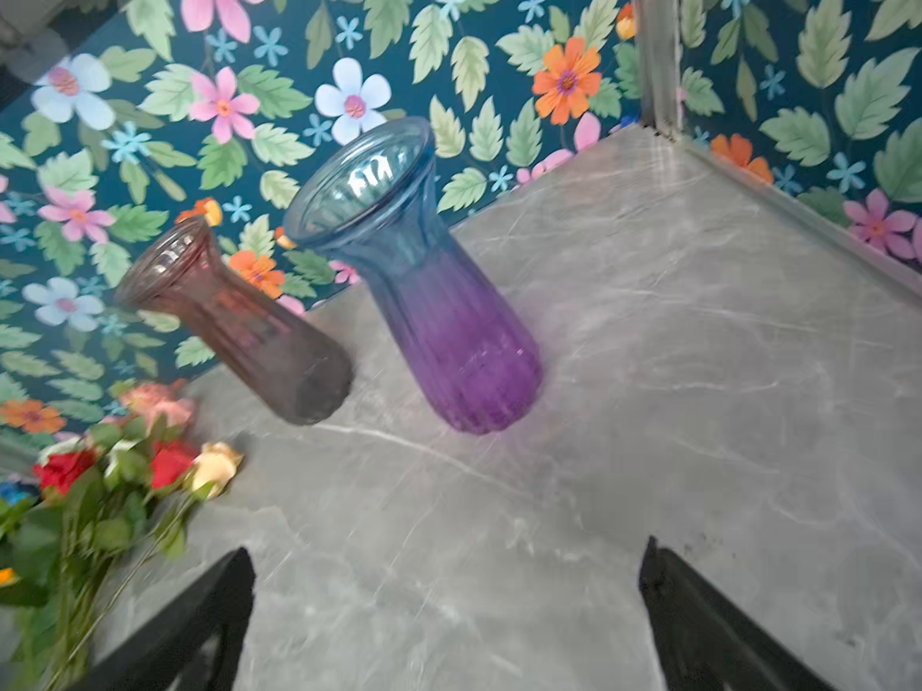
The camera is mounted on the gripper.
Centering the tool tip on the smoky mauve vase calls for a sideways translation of 19 centimetres to the left.
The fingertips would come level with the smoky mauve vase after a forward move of 28 centimetres.
